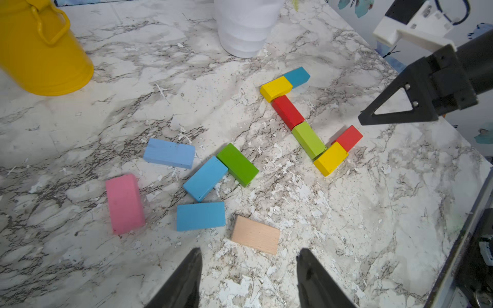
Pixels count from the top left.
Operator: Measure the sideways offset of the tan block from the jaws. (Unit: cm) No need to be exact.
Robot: right 1
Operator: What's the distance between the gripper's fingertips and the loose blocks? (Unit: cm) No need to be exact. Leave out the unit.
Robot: 15
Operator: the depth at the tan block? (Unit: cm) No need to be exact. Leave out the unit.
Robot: 22
